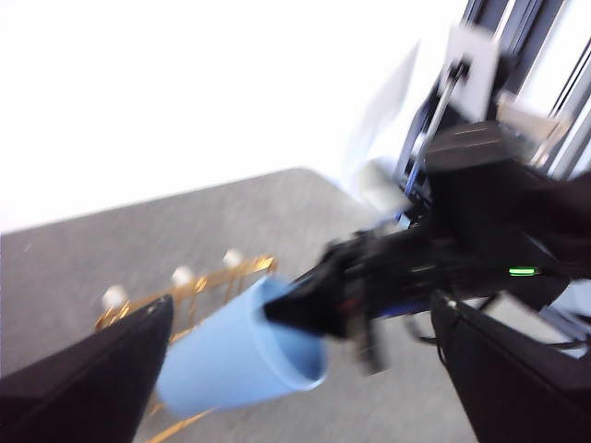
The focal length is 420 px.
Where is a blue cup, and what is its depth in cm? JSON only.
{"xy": [241, 359], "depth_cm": 29.2}
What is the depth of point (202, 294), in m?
0.744
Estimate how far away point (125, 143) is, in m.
0.818
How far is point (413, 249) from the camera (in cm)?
30.1
